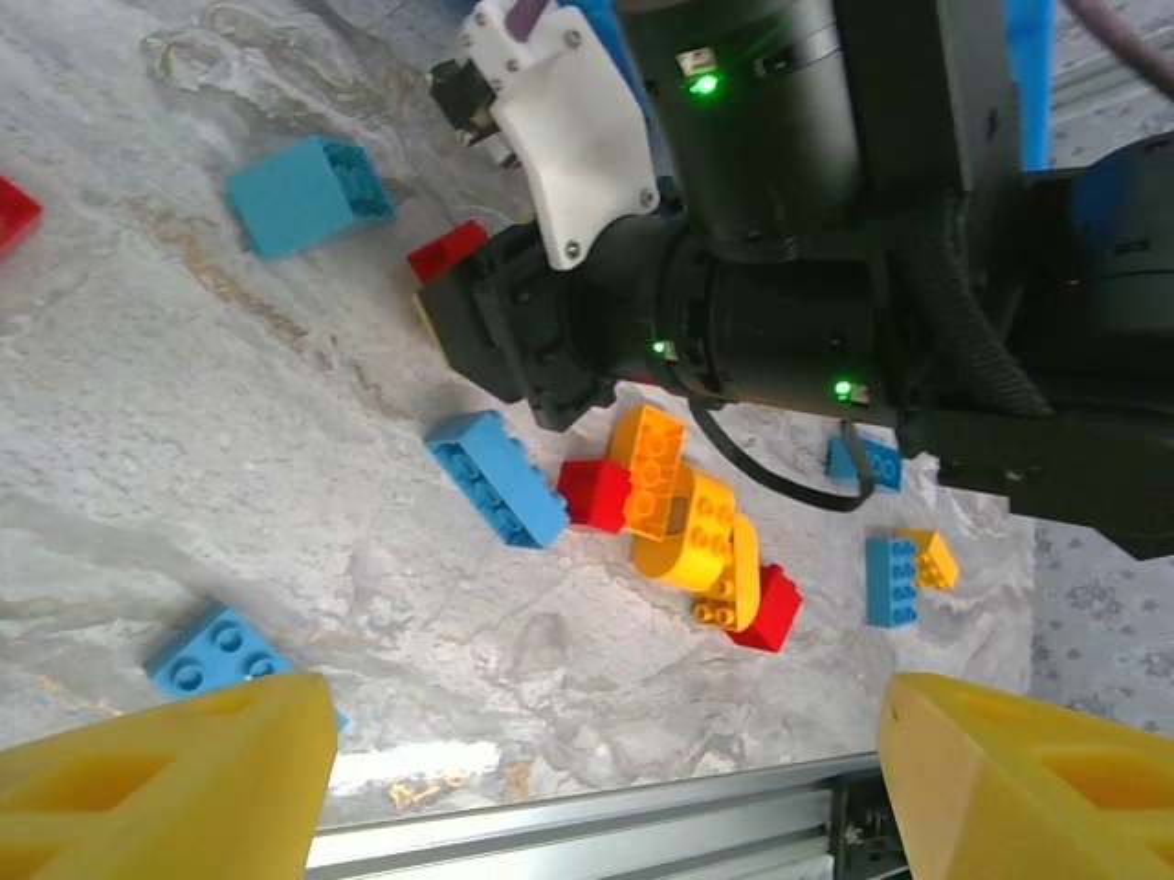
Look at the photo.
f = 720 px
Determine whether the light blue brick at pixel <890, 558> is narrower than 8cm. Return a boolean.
True
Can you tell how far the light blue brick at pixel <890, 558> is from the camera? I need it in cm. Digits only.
51.5
